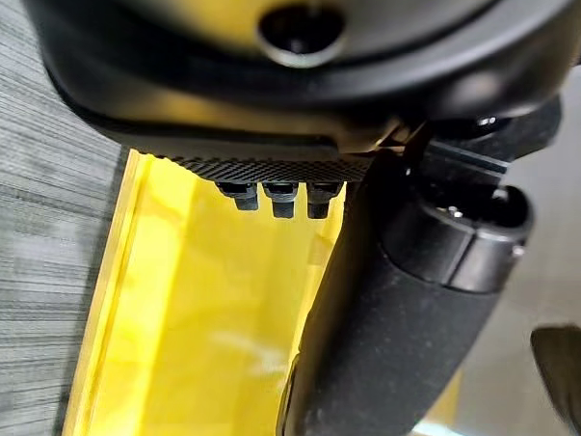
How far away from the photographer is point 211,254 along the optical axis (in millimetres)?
515

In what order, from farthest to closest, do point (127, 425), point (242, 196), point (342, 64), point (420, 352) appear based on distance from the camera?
point (127, 425) → point (242, 196) → point (420, 352) → point (342, 64)

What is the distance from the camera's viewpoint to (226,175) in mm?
99

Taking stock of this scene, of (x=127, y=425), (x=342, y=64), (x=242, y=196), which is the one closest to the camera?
(x=342, y=64)

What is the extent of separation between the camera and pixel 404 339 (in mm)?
76

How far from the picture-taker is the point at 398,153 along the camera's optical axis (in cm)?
7.4

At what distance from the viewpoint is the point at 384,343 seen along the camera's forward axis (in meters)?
0.078

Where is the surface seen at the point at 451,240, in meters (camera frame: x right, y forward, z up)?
(0.036, 0.063, -0.005)

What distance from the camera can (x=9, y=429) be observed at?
17.99 inches

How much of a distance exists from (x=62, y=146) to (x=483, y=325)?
63.0 centimetres

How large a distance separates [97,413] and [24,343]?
19.1 centimetres

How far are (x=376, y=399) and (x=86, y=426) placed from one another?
0.485 m

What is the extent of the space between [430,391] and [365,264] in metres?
0.041

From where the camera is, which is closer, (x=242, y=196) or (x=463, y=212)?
(x=463, y=212)

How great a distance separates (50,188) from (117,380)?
0.325 meters

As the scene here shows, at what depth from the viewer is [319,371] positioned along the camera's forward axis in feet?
0.298

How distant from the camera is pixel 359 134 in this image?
0.065 meters

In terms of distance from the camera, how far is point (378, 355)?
0.080 meters

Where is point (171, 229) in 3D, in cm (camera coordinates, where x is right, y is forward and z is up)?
(-18.4, 46.4, -1.8)

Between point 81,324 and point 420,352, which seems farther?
point 81,324

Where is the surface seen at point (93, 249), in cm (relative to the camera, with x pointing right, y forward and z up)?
(-35.4, 54.4, -5.8)

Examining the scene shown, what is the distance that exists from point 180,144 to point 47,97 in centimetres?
58.7

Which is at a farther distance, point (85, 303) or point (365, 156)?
point (85, 303)
